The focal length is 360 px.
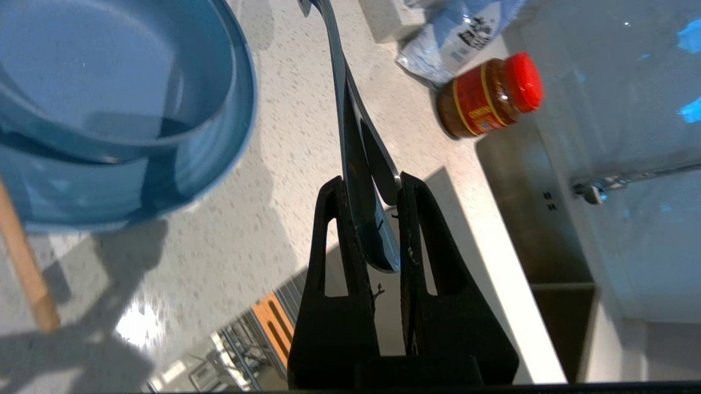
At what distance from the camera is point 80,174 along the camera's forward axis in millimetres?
175

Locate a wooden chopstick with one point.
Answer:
(27, 263)

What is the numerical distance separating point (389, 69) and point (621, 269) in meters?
0.858

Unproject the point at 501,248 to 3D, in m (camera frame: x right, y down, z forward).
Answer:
(0.213, 0.066, 0.490)

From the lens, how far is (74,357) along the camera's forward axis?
6.33 inches

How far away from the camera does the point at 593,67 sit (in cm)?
77.0

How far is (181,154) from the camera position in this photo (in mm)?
210

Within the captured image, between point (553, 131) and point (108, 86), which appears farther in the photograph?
point (553, 131)

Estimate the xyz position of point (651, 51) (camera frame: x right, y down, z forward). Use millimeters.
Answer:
(611, -302, 706)

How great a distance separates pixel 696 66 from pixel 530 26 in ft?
1.046

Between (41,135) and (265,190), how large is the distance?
4.74 inches

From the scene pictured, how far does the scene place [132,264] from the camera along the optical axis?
18.3 centimetres

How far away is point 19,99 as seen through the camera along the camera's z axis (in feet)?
0.476

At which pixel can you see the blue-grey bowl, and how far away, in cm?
(109, 82), 20.0 cm

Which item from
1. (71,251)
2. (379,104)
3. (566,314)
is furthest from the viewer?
(566,314)

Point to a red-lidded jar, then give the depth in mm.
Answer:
[489, 93], 402 mm

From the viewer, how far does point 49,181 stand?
0.544 feet

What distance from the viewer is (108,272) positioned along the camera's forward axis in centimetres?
17.5

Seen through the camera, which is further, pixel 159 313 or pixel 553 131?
pixel 553 131

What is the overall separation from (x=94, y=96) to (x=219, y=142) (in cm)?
6.8
